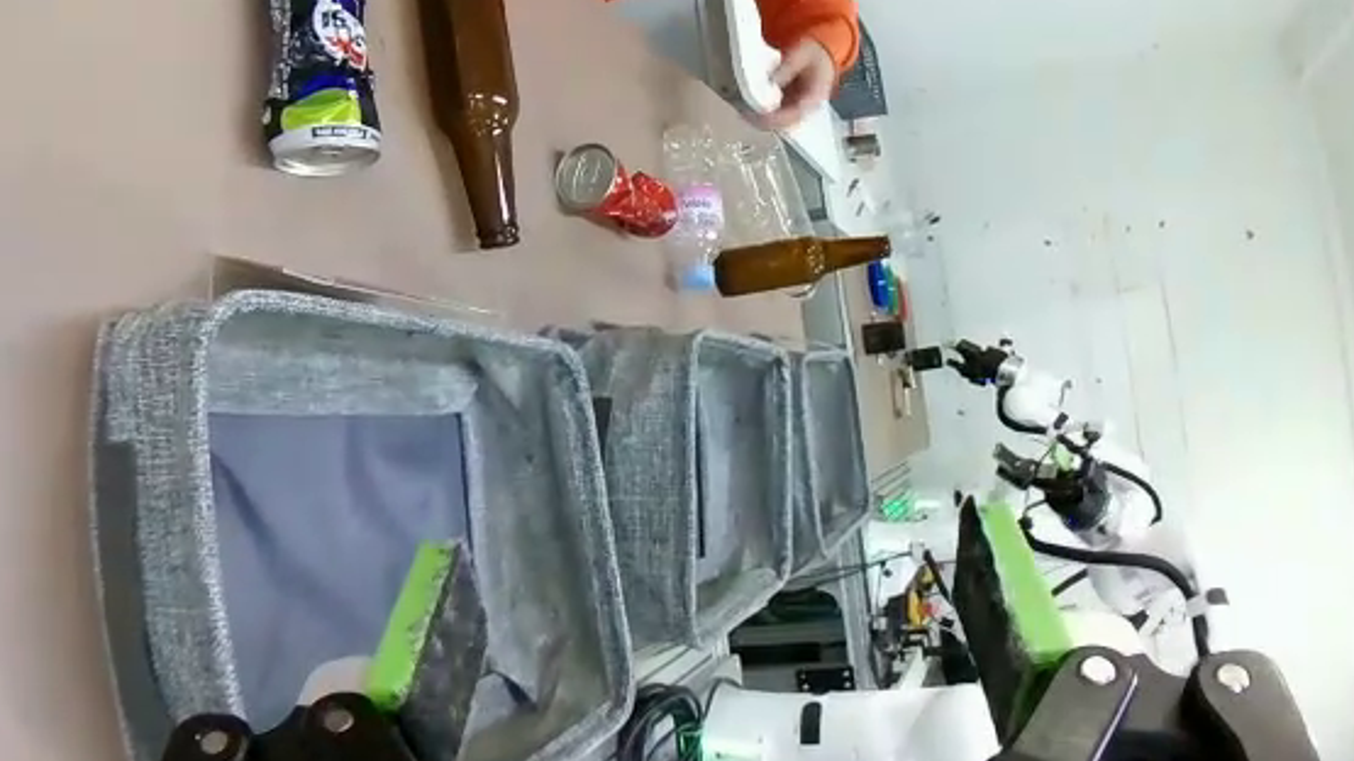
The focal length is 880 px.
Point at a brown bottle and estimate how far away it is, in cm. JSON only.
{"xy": [474, 89], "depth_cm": 51.5}
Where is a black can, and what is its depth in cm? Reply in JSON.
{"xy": [323, 113], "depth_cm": 38.7}
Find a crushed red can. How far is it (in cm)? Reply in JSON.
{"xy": [594, 184], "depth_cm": 66.5}
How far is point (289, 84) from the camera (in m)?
0.387
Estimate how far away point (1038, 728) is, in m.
0.083
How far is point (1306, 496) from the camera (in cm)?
305.0
